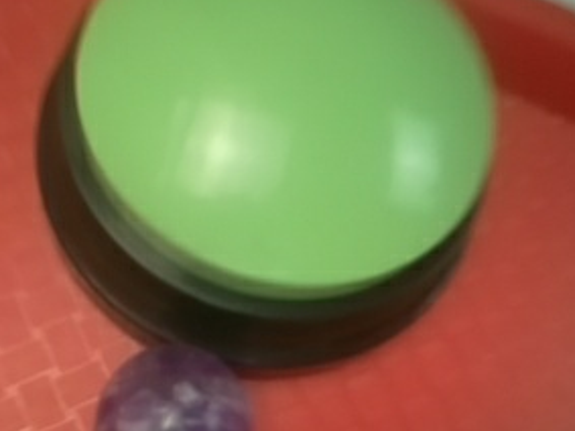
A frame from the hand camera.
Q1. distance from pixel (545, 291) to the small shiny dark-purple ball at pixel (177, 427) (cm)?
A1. 9.1 cm.

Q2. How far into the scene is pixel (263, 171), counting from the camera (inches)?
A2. 4.1 in.

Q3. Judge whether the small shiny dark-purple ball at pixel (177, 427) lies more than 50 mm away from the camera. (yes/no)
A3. Yes.

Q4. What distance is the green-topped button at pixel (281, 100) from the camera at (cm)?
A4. 10.8 cm.

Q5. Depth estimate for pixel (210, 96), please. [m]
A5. 0.106 m.

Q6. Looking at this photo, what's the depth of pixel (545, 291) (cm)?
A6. 14.9 cm.

